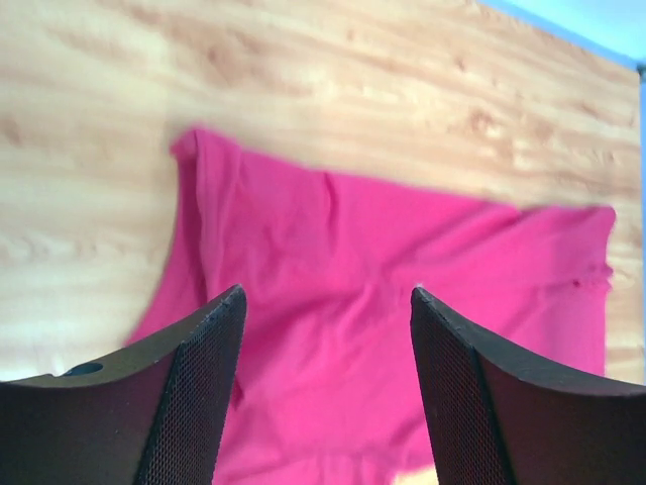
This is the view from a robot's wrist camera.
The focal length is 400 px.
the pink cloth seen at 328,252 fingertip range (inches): 8.5
